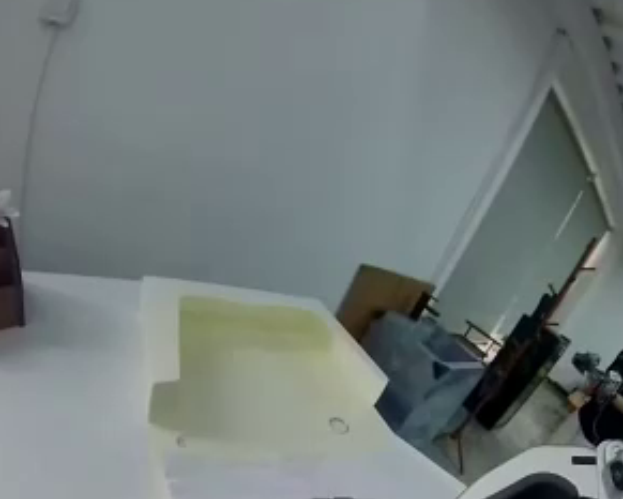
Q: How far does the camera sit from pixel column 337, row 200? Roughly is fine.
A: 1334 mm.
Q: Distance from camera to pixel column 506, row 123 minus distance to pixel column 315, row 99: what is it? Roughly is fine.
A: 491 mm.
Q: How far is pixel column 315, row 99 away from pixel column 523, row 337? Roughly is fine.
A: 1880 mm.
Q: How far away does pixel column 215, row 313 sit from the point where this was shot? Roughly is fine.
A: 473 mm.
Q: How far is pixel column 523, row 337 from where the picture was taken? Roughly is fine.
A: 1839 mm.
